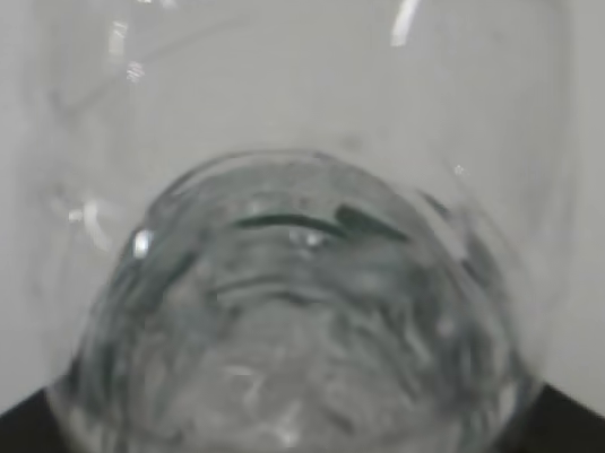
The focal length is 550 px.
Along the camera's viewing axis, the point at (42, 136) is 9.7in out.
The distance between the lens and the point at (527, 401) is 3.1in.
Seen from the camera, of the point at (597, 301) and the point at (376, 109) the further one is the point at (376, 109).
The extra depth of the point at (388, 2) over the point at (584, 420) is 10.9in.
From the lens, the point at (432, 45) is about 12.3in away.
